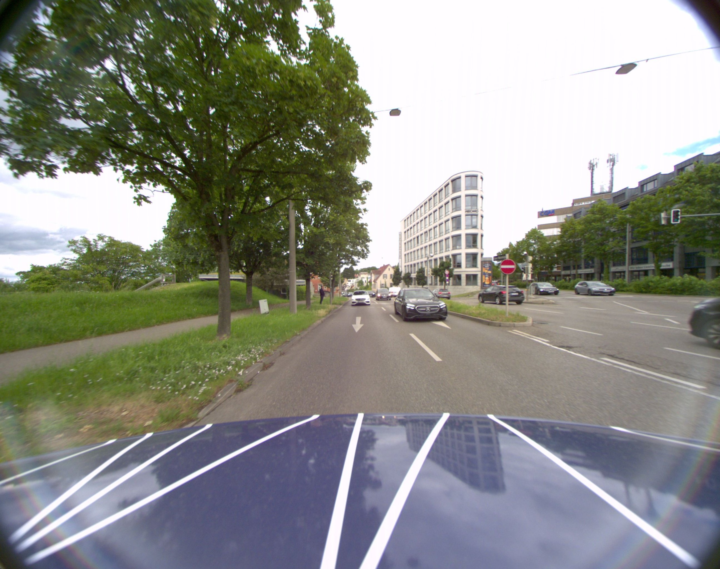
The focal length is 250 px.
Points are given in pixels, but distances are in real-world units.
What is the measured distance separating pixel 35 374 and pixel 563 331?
45.1 ft

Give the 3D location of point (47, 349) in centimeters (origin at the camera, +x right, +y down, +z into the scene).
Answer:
(-826, 162, 665)

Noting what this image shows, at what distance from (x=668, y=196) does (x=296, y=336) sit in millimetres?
45948

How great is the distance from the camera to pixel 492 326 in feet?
29.9

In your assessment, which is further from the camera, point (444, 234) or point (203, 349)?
point (444, 234)

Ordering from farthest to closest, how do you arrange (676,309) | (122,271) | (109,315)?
(122,271) → (676,309) → (109,315)

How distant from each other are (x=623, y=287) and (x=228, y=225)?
4153cm

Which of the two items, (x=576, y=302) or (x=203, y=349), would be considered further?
(x=576, y=302)

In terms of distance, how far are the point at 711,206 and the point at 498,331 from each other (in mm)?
33072

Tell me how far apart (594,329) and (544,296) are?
23.3m

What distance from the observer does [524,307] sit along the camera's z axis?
17671mm

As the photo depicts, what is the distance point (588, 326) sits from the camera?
937cm

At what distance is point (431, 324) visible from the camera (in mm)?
11073

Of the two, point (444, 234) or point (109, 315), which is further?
point (444, 234)

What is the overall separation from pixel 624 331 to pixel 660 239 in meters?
35.3

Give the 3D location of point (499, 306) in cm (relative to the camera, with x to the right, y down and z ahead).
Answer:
(1058, 144, 1943)

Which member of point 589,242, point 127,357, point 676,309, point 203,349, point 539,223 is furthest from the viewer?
point 539,223

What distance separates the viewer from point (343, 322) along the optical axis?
12.4 meters

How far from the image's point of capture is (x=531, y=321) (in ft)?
34.6

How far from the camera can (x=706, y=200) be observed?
77.7ft

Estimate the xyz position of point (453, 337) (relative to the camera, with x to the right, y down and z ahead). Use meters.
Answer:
(2.94, 1.61, 8.05)

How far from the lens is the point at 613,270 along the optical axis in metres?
44.1

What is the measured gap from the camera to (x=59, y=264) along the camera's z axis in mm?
43311
